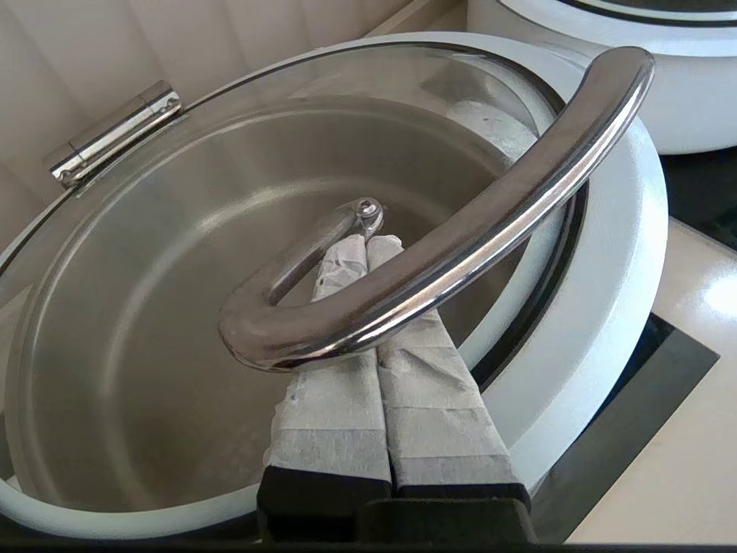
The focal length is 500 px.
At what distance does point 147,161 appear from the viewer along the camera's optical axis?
34.8cm

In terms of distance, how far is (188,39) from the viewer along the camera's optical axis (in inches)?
16.57

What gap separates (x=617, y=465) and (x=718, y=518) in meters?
0.055

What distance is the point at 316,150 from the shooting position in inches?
14.64

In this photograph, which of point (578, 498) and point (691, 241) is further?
point (691, 241)

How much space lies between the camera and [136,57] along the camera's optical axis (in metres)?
0.400

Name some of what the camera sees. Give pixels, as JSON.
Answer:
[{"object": "lid", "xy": [139, 307]}, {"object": "curved steel handle", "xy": [446, 231]}]

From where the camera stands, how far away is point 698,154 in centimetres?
44.0

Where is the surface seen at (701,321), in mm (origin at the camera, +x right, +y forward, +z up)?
(230, 366, -31)

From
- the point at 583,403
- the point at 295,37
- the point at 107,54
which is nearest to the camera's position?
the point at 583,403

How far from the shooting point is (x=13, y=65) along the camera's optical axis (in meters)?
0.344

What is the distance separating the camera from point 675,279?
1.261 ft

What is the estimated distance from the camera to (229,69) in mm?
462

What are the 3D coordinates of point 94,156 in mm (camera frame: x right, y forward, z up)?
(-198, 344, 87)

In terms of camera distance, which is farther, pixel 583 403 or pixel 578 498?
pixel 578 498

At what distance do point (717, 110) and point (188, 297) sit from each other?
0.415 meters

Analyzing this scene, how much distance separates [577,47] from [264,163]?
0.818 ft

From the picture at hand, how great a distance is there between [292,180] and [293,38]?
0.189 m
